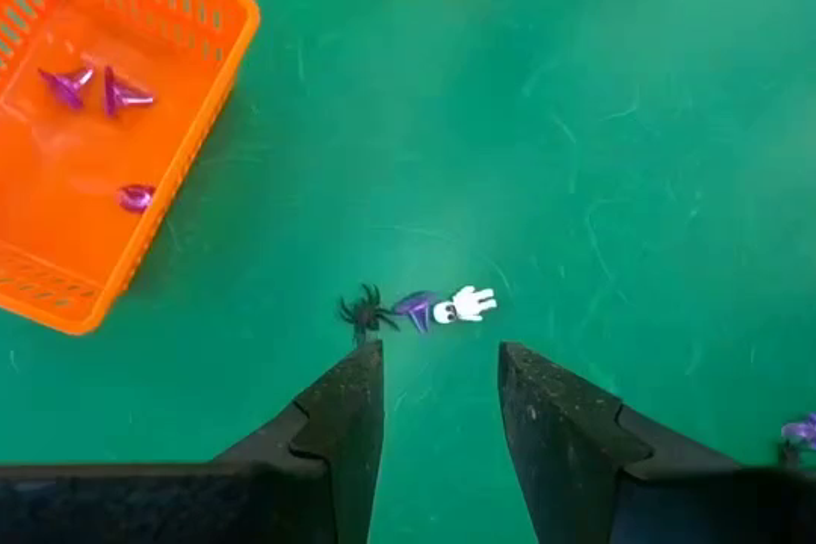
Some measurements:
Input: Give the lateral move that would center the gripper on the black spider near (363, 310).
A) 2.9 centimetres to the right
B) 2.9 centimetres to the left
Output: B
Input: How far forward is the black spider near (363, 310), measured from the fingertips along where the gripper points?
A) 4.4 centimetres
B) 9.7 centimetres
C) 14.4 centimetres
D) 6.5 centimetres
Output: C
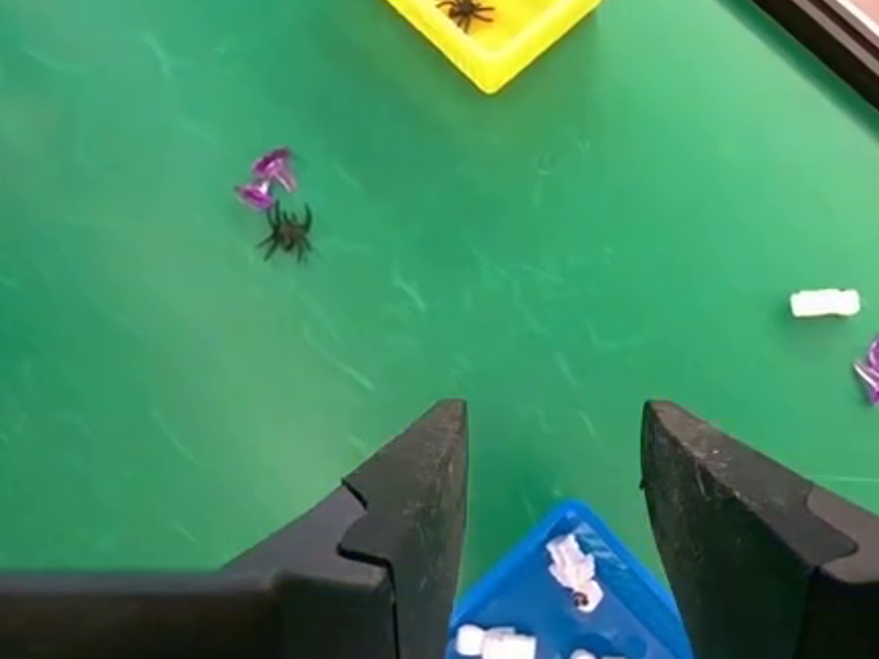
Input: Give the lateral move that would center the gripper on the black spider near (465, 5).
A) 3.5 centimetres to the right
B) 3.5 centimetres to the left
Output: B
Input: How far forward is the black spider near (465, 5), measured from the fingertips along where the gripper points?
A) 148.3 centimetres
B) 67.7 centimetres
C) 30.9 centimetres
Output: C
